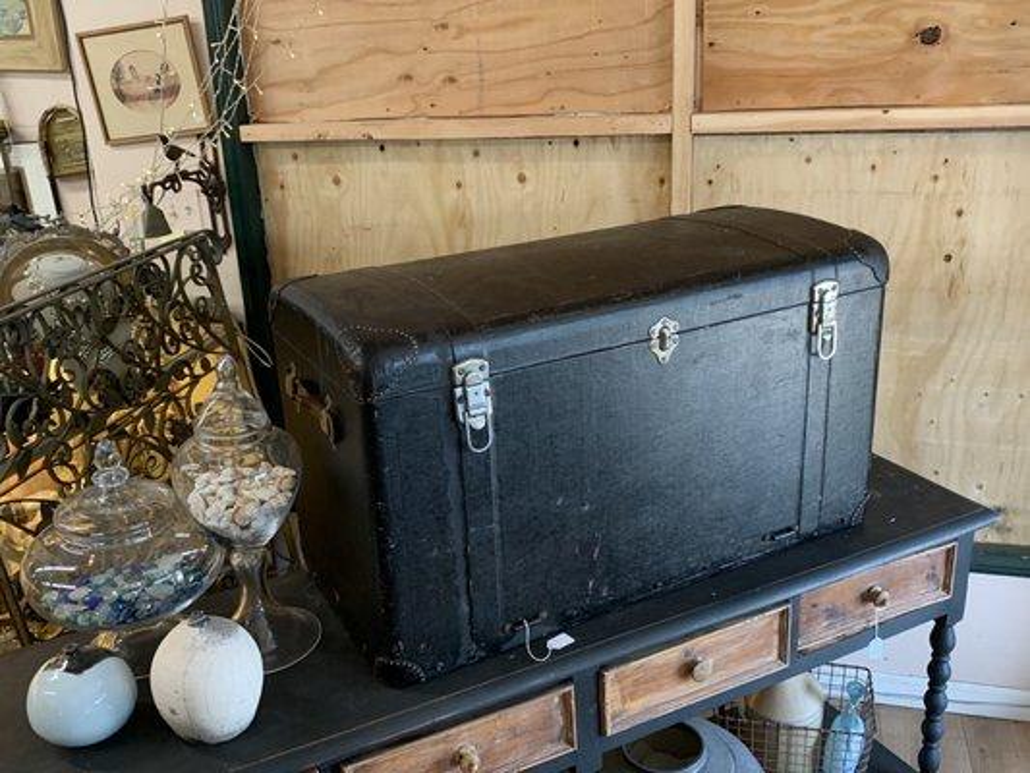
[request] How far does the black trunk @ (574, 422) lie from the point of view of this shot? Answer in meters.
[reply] I'd estimate 2.05 meters.
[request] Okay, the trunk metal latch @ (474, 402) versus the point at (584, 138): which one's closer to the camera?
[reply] The trunk metal latch @ (474, 402), it seems.
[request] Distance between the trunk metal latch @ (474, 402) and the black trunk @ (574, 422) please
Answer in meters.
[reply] 0.16 meters
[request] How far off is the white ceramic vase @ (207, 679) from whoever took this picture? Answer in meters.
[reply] I'd say 1.92 meters.
